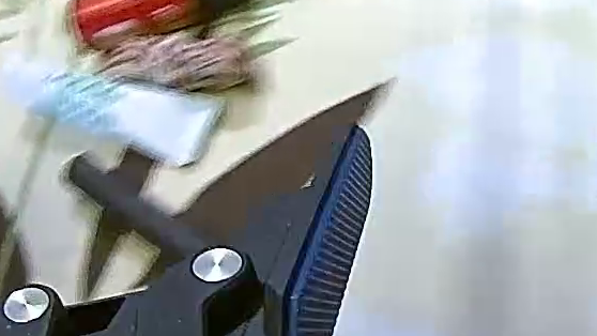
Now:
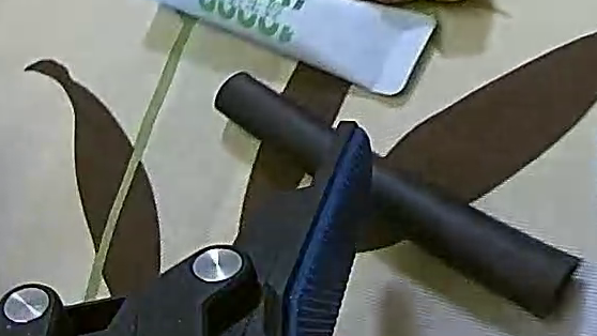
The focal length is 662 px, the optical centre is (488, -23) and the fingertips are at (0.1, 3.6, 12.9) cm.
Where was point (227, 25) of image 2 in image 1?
[72, 118]
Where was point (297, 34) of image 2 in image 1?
[119, 122]
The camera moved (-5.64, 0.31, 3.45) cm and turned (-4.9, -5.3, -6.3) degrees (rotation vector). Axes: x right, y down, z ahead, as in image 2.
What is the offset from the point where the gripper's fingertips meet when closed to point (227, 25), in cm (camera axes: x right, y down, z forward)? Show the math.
Match in image 1: (72, 118)
Lens distortion: too large to triangulate
Estimated depth ≈ 17.2 cm
Right of the camera ≈ -7.2 cm
Down from the camera ≈ 1.3 cm
From the fingertips = (right, down, depth) - fingertips = (-7.2, 1.3, 17.2) - (0.1, 3.6, 12.9) = (-7.3, -2.3, 4.3) cm
Would the fingertips close on that exact spot? no
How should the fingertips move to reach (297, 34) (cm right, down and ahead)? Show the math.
Match in image 1: (119, 122)
Lens distortion: too large to triangulate
Estimated depth ≈ 16.6 cm
Right of the camera = (x - centre x) * depth / focal length = (297 - 488) * 16.6 / 662 = -4.8 cm
Down from the camera = (y - centre y) * depth / focal length = (34 - (-23)) * 16.6 / 662 = 1.4 cm
From the fingertips = (right, down, depth) - fingertips = (-4.8, 1.4, 16.6) - (0.1, 3.6, 12.9) = (-4.9, -2.2, 3.7) cm
Would the fingertips close on that exact spot? no
